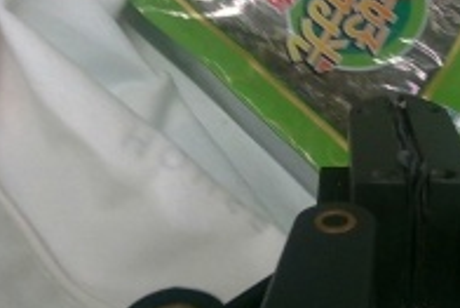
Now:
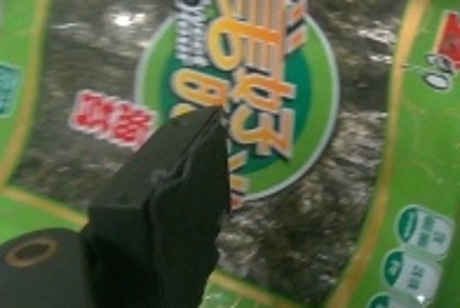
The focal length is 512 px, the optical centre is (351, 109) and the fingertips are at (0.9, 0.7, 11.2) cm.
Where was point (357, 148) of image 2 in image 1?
[420, 64]
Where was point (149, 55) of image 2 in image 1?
out of view
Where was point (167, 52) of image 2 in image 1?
out of view
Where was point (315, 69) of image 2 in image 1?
[414, 12]
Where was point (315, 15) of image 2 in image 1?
out of view
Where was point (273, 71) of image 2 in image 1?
[386, 3]
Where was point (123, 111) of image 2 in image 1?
out of view
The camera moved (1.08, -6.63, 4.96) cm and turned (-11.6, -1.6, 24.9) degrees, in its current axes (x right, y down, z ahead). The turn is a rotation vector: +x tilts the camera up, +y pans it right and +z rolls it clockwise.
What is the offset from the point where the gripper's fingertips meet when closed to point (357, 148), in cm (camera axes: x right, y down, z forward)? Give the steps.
Match in image 1: (420, 64)
Lens distortion: small
Corrected for the turn = (420, 64) rotated by (11.6, 1.6, -24.9) degrees = (388, -71)
Disparity in y = -71 − 148 = -219 px
Pixels from centre = -71 − 109 = -180 px
Depth = (focal length × move down − pixels from centre × move ahead) ÷ disparity = (512 × (-6.63) − (-180) × 4.96) ÷ (-219) = (-3394.56 − (-892.8)) ÷ (-219) = -2501.76 ÷ (-219) = 11.4 cm
Right of the camera = (x − centre x) × depth ÷ focal length = (357 − 351) × 11.4 ÷ 512 = 0.1 cm
Down from the camera = (y − centre y) × depth ÷ focal length = (148 − 109) × 11.4 ÷ 512 = 0.9 cm
From the fingertips = (right, down, depth) − fingertips = (0.1, 0.9, 11.4) − (0.9, 0.7, 11.2) = (-0.8, 0.2, 0.2) cm
Between the fingers? yes
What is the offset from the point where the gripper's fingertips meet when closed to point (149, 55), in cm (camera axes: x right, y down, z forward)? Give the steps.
Match in image 1: out of view, so can't triangulate
Depth ≈ 12.5 cm
Right of the camera = (x − centre x) × depth ÷ focal length = (149 − 351) × 12.5 ÷ 512 = -4.9 cm
Down from the camera = (y − centre y) × depth ÷ focal length = (55 − 109) × 12.5 ÷ 512 = -1.3 cm
From the fingertips = (right, down, depth) − fingertips = (-4.9, -1.3, 12.5) − (0.9, 0.7, 11.2) = (-5.8, -2.0, 1.3) cm
Between the fingers? no
